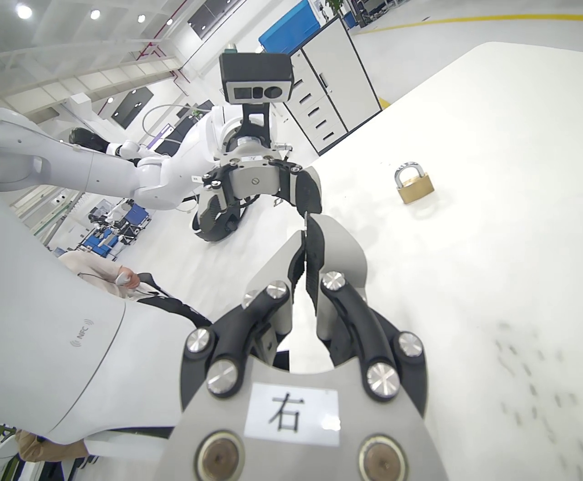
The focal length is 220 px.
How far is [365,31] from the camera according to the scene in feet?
14.855

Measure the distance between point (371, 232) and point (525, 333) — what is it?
20.1cm

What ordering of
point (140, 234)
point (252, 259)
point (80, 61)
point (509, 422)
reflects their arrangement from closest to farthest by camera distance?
point (509, 422) < point (252, 259) < point (80, 61) < point (140, 234)

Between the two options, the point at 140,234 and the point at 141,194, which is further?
the point at 140,234

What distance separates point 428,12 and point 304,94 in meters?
3.133

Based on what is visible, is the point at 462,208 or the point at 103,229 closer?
the point at 462,208

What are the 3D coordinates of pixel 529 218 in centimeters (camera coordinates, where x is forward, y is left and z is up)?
(20.7, -23.6, 0.9)

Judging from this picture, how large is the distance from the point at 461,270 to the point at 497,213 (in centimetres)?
7.9

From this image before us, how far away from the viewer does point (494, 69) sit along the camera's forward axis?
0.377 meters

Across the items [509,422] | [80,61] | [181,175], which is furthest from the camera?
[80,61]

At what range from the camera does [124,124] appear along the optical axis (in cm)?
487.8

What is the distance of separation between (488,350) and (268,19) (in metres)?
6.582

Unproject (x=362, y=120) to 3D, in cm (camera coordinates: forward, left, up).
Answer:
(220.3, -68.8, 108.8)

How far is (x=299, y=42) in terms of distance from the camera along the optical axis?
6.478 ft

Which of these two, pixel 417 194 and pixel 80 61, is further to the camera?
pixel 80 61

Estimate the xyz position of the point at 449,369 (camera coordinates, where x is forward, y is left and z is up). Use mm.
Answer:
(179, -133, -121)

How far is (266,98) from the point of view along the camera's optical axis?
0.222m

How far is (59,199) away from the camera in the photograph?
4098 millimetres

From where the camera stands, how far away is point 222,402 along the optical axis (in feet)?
0.167

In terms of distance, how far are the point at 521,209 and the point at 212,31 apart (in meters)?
6.674

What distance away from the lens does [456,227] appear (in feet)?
0.829

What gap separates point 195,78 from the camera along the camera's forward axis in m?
5.123

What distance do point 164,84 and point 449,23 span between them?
5.623 metres
